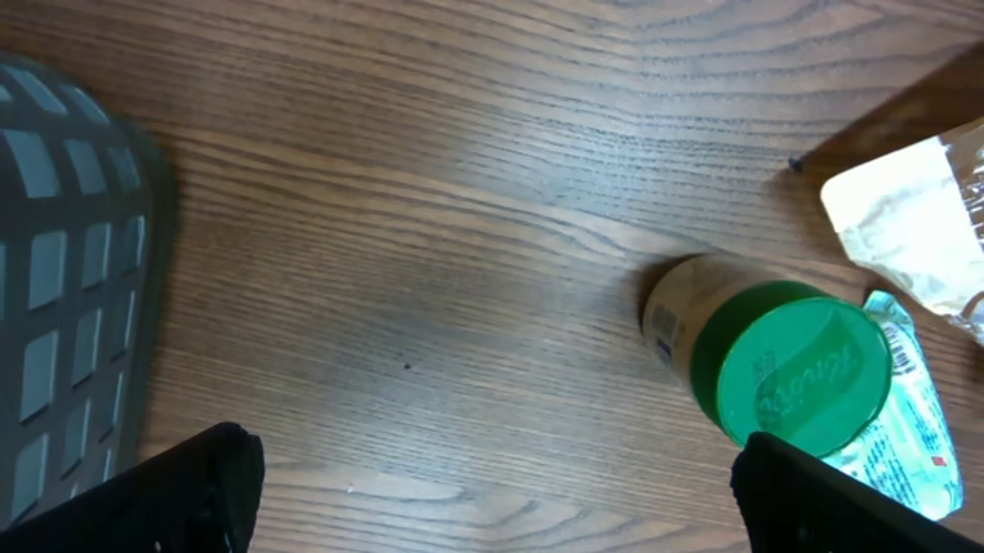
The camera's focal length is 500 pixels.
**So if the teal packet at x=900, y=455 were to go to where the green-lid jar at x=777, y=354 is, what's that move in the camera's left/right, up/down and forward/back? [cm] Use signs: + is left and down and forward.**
[+10.4, -6.3, -7.2]

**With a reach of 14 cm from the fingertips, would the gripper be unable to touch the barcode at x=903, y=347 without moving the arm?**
yes

